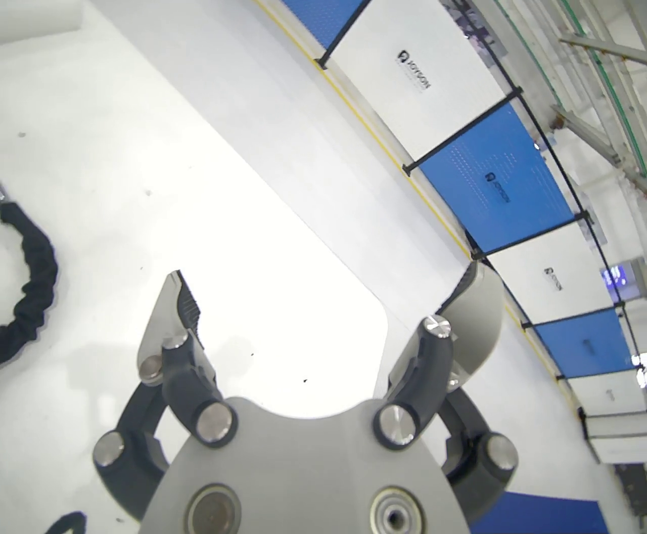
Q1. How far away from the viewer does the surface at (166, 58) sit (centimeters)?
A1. Looks like 124.8 centimeters.

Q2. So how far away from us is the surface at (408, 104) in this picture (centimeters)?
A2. The camera is 232.3 centimeters from the surface at (408, 104).

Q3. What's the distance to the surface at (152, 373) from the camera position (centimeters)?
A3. Looks like 8.0 centimeters.

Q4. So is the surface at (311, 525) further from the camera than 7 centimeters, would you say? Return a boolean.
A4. false

